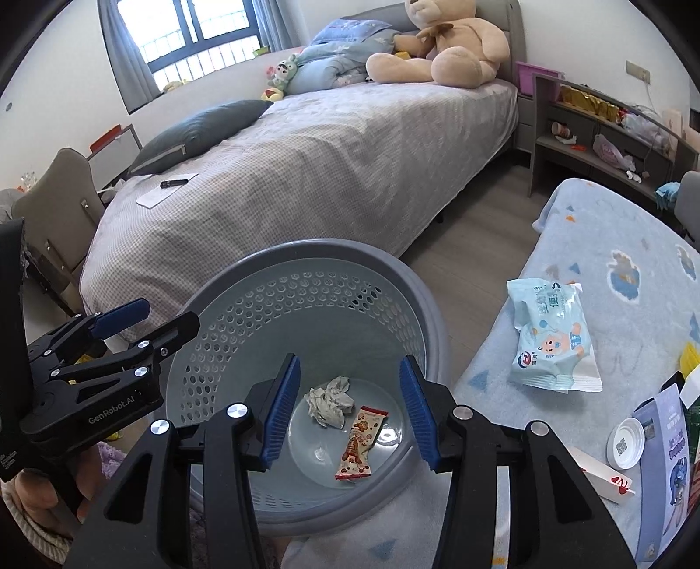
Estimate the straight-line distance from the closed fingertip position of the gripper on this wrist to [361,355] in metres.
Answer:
0.229

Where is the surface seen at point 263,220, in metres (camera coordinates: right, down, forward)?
(-0.154, -0.128, 0.445)

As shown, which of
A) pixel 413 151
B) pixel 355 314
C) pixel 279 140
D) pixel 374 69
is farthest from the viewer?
pixel 374 69

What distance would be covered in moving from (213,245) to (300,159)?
21.9 cm

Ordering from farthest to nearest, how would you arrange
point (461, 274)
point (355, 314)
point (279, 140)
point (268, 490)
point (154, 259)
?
1. point (461, 274)
2. point (279, 140)
3. point (154, 259)
4. point (355, 314)
5. point (268, 490)

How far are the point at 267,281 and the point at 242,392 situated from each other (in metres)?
0.147

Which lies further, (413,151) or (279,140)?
(413,151)

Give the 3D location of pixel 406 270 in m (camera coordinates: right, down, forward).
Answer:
(0.044, -0.018, 0.211)

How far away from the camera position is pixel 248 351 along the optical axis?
0.319m

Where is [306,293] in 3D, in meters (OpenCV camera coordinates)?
(-0.051, 0.000, 0.310)

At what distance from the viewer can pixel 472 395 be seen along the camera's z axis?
0.162m

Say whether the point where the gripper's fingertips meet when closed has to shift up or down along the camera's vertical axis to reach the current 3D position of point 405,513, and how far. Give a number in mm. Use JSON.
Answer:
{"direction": "down", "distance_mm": 97}

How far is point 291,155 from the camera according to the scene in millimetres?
432

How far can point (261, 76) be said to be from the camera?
1381 mm

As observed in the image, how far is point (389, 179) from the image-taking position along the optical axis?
60.2 centimetres

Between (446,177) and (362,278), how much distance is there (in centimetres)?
69.7

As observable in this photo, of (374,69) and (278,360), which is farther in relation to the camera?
(374,69)

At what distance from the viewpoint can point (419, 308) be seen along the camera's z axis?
186 mm

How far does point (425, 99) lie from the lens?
0.594m

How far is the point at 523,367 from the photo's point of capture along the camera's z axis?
5.74 inches

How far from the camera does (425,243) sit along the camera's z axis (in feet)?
3.000

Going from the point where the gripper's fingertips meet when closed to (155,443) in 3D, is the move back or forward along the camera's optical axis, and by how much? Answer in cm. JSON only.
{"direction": "back", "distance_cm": 7.6}

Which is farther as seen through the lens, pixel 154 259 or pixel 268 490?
pixel 154 259

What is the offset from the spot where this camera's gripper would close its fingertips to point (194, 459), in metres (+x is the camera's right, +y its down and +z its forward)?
(-0.048, 0.014, -0.069)

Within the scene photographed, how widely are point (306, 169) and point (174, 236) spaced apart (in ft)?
0.871

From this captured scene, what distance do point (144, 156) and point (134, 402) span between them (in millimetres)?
888

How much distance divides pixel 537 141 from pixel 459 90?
16.50 inches
